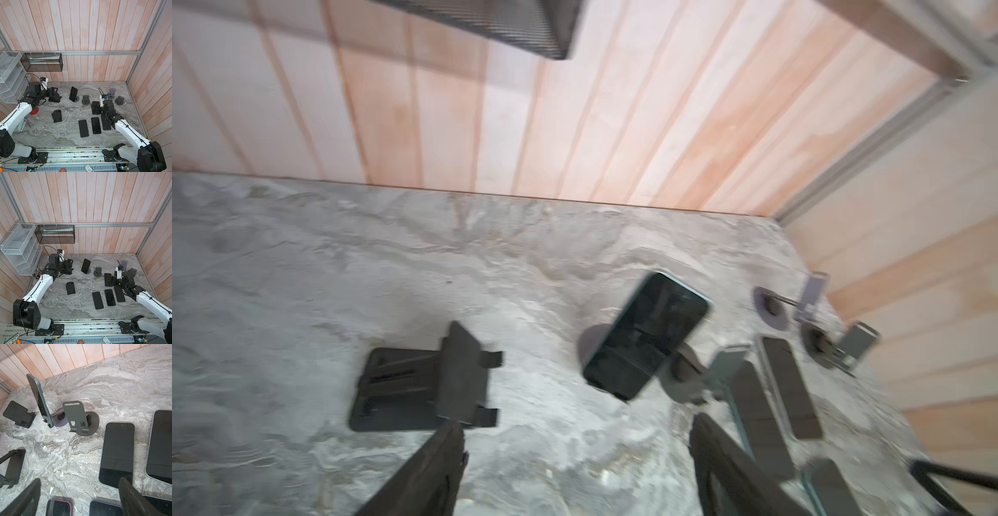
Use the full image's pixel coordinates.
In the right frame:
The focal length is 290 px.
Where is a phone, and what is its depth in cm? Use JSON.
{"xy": [646, 334], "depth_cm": 29.0}
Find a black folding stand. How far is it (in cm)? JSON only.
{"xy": [421, 389], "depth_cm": 23.7}
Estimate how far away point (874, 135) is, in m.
0.59
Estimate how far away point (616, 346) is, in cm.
30.1
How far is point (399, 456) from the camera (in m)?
0.26
